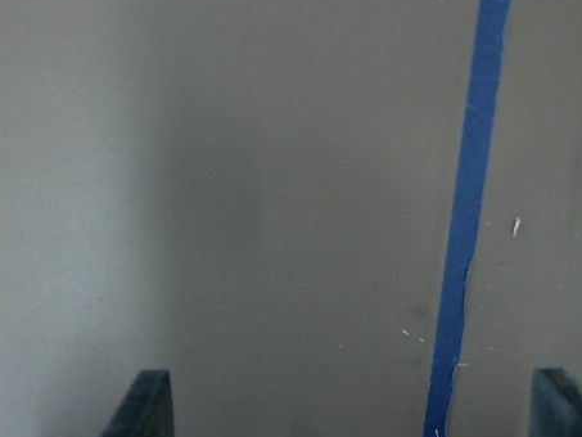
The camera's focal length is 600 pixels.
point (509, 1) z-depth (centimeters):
19.2
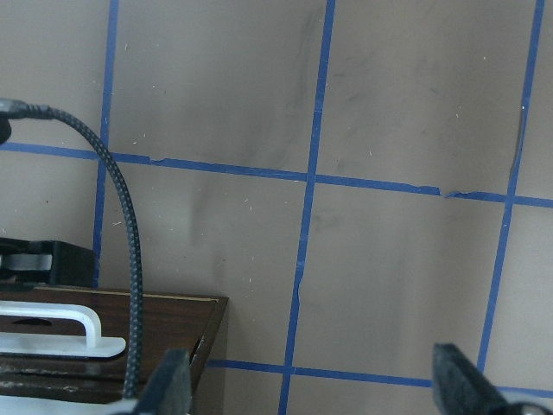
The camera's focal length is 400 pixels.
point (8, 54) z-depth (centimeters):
45.4
